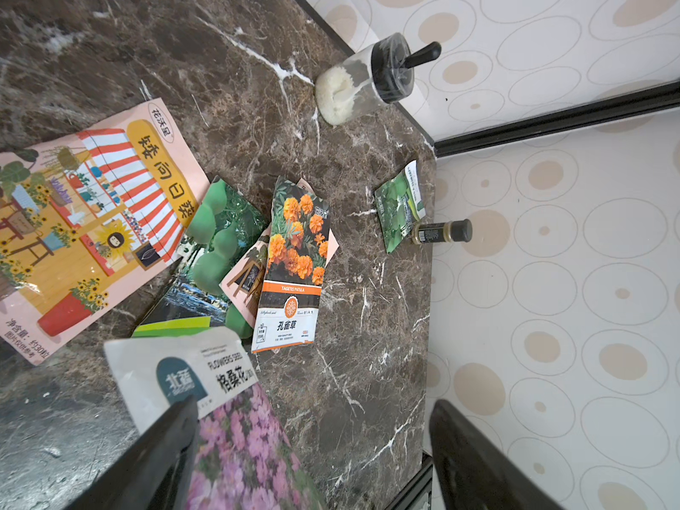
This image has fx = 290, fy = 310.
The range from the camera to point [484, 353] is 69.2 cm.
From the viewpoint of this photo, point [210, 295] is 25.1 cm away.
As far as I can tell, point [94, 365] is 18.8 cm from the camera.
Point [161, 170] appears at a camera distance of 22.3 cm.
